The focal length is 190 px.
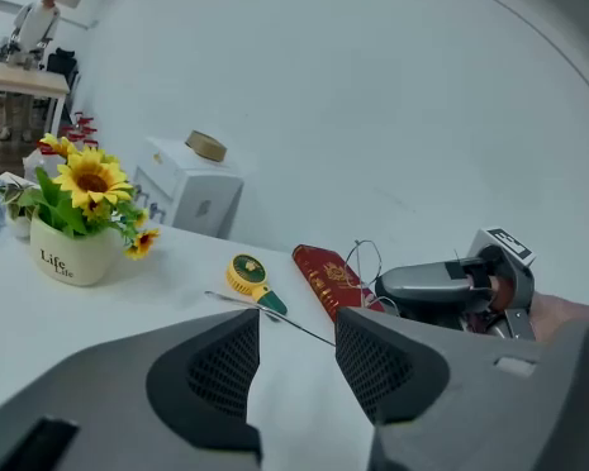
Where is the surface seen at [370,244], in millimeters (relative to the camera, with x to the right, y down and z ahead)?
(263, 37, 640)

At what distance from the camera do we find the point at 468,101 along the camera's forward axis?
1.338ft

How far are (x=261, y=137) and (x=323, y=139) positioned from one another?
253 millimetres

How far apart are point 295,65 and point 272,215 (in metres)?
0.61

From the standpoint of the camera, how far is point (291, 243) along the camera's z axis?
0.75 m

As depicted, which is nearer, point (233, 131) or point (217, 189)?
point (217, 189)

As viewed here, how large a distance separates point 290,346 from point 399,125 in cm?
68.1

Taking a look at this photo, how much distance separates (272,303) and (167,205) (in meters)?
0.46

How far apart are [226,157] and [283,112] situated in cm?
31.6

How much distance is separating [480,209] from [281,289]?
679 millimetres

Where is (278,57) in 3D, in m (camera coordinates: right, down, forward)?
(-0.075, -0.722, 0.589)

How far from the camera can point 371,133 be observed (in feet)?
1.81

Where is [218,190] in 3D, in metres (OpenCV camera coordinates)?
(-0.276, -0.159, 0.656)

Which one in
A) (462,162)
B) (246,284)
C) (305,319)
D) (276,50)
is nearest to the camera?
(246,284)

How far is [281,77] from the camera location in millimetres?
607

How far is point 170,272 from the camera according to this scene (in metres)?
0.31

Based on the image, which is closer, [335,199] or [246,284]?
[246,284]

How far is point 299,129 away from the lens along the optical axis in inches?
24.97

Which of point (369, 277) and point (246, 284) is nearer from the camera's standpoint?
point (246, 284)

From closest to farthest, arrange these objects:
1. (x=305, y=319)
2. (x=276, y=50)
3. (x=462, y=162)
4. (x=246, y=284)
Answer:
(x=246, y=284) < (x=305, y=319) < (x=462, y=162) < (x=276, y=50)

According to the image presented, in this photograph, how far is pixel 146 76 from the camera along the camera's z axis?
884 mm

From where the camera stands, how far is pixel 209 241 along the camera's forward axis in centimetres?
43.8

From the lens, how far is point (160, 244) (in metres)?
0.34
